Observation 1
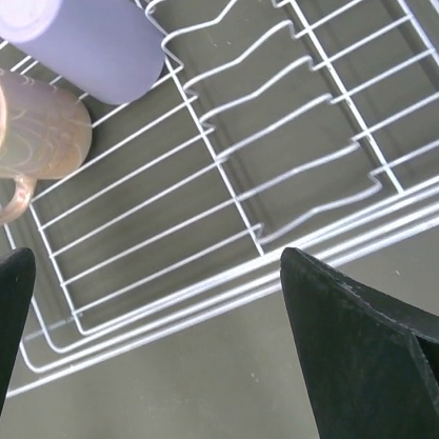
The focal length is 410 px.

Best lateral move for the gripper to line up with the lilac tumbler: left.
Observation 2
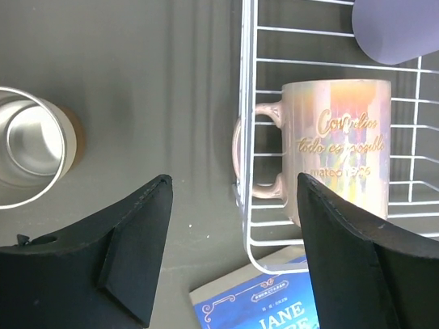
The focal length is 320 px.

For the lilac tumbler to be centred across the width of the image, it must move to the left.
